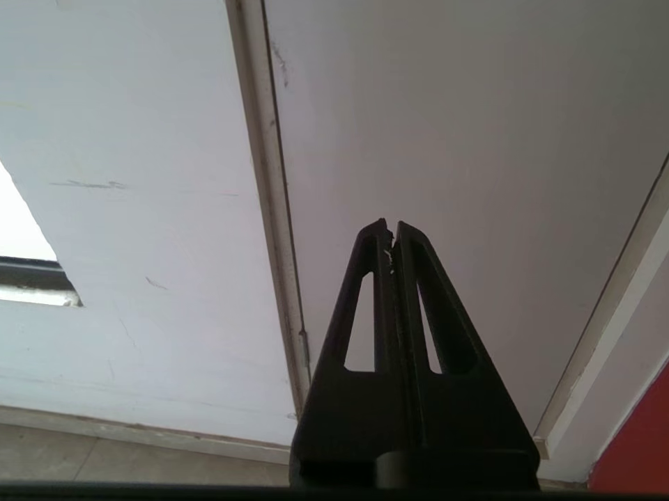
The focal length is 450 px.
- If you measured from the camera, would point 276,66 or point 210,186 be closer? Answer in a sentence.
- It looks like point 276,66 is nearer.
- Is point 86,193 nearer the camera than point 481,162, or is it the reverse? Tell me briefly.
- Closer: point 481,162
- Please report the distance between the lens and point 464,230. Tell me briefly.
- Approximately 678 mm.
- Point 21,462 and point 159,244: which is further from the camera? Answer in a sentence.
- Point 21,462 is further away.
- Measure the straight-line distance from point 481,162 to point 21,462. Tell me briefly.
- ~1389 mm
